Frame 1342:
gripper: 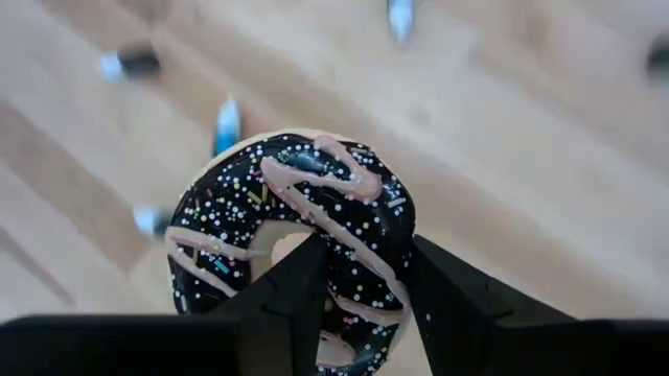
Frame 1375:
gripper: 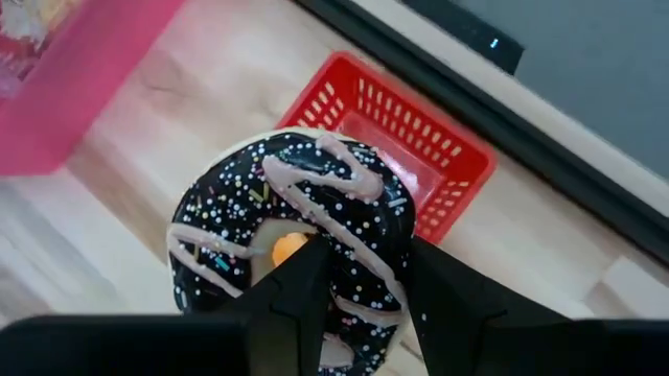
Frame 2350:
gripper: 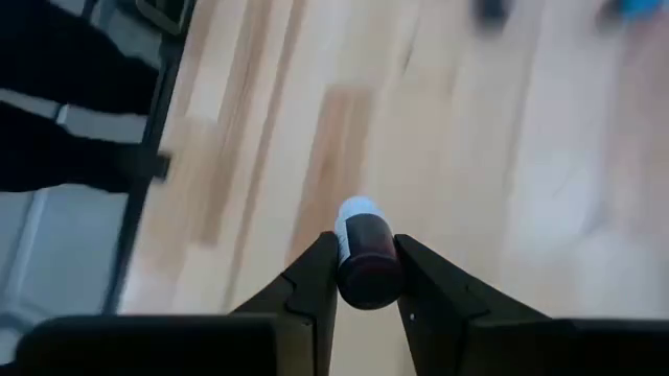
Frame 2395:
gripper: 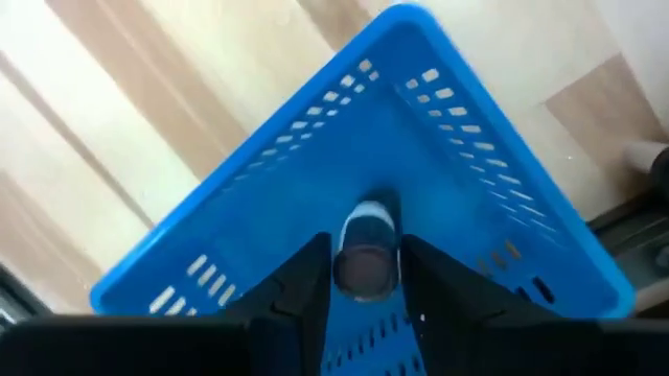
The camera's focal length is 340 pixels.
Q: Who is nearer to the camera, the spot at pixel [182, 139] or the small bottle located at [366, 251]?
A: the small bottle located at [366, 251]
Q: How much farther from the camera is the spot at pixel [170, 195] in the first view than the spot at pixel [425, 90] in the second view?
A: 37 mm
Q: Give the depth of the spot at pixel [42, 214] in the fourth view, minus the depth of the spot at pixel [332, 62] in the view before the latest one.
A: -66 mm
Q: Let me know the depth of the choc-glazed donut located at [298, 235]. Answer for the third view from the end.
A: 102 mm
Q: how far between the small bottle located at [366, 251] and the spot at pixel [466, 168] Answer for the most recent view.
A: 83 mm
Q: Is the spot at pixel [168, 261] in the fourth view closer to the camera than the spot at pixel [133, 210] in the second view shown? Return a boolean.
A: true
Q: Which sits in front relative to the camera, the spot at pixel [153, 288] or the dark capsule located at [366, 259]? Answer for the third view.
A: the dark capsule located at [366, 259]
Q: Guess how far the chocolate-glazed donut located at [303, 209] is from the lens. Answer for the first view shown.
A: 99 mm
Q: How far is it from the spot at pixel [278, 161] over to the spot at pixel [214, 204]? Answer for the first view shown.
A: 24 mm
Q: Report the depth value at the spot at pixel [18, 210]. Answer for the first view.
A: 301 mm
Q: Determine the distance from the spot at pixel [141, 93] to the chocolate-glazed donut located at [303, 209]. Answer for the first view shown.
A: 260 mm
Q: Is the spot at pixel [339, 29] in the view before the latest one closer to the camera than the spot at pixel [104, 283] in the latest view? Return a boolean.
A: false
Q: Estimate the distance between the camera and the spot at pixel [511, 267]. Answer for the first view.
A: 224 mm
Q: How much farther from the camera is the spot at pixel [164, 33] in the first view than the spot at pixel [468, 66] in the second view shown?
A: 57 mm
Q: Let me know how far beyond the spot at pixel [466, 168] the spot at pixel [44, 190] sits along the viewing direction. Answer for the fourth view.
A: 34 mm
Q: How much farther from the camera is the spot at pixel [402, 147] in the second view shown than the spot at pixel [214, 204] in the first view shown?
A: 135 mm
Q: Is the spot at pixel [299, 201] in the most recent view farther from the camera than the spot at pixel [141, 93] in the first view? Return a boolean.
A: false
